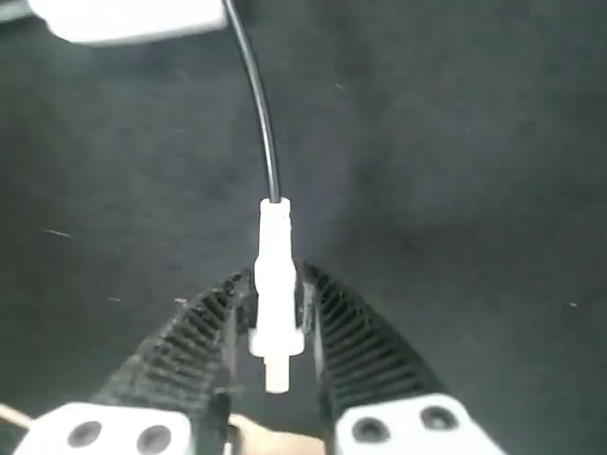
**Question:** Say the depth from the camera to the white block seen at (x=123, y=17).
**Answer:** 12.4 centimetres

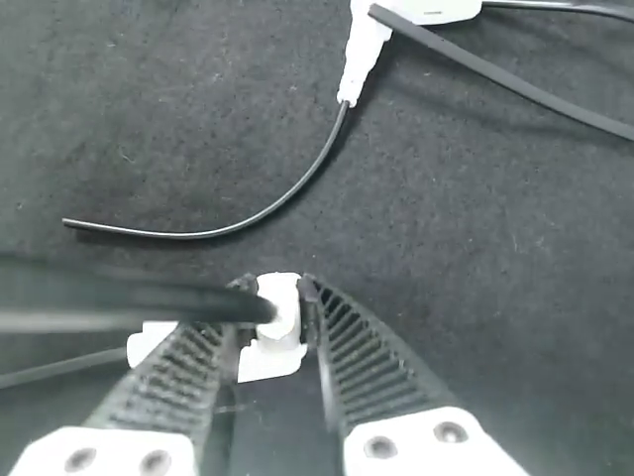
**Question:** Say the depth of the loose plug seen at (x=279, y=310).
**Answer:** 11.8 centimetres

